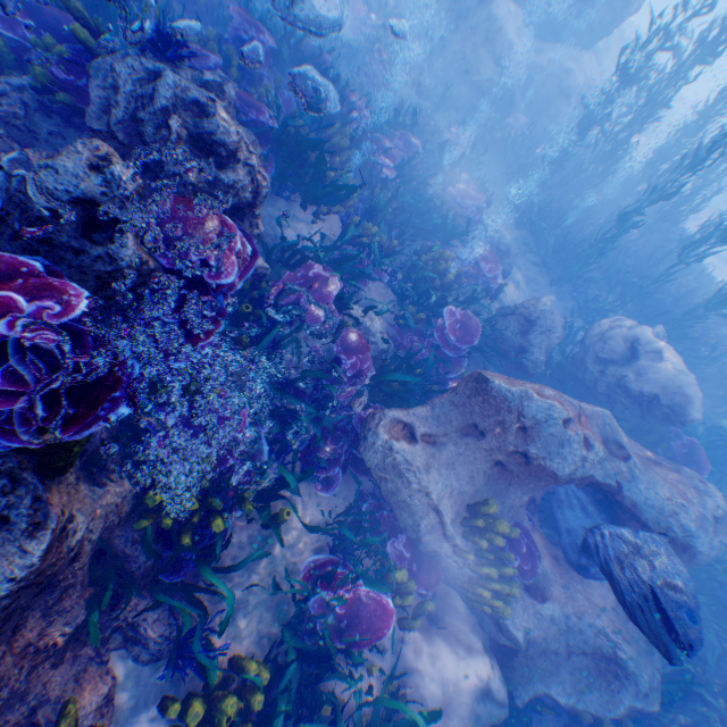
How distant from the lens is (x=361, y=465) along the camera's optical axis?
6.15 m

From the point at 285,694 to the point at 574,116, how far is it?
21287 mm

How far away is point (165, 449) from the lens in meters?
3.81

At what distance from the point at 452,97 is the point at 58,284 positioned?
17.4 m

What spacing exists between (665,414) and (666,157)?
1109cm

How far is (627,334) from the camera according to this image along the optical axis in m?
8.74

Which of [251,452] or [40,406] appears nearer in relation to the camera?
[40,406]

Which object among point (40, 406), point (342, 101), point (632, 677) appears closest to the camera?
point (40, 406)

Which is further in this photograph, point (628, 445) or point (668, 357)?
point (668, 357)

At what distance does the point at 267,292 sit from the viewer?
5754mm

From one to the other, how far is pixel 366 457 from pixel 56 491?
3.86 meters

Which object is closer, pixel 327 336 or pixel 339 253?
pixel 327 336

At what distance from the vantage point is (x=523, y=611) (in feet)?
18.3

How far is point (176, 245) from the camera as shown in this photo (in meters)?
3.01

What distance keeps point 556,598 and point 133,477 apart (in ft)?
20.8

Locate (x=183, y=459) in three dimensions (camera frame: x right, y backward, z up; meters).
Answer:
(-1.90, -3.84, -1.01)

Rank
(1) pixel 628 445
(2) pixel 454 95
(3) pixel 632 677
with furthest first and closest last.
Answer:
1. (2) pixel 454 95
2. (1) pixel 628 445
3. (3) pixel 632 677

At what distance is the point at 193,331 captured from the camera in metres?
3.40

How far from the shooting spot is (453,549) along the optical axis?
18.1ft

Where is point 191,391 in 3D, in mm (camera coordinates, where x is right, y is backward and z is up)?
(-1849, -3906, -299)

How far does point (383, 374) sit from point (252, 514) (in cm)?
305

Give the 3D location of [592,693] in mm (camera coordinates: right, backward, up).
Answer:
(3426, -5441, -4940)

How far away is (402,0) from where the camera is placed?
15344 mm
